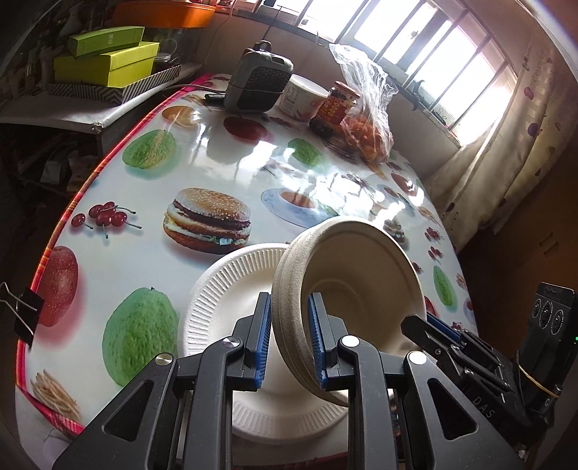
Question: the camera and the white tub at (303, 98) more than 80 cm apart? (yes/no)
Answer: no

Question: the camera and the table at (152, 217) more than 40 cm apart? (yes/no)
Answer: no

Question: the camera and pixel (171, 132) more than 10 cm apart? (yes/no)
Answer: yes

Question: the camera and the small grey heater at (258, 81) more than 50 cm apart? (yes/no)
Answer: no

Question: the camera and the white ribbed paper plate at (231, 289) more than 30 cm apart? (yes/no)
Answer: no

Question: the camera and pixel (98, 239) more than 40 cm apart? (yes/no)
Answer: no

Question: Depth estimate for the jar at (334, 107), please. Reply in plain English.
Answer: It's 40.9 cm away.

